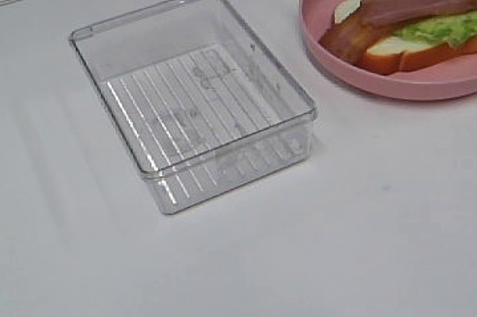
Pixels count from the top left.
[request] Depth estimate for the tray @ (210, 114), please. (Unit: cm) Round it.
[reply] 54 cm
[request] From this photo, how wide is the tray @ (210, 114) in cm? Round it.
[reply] 14 cm
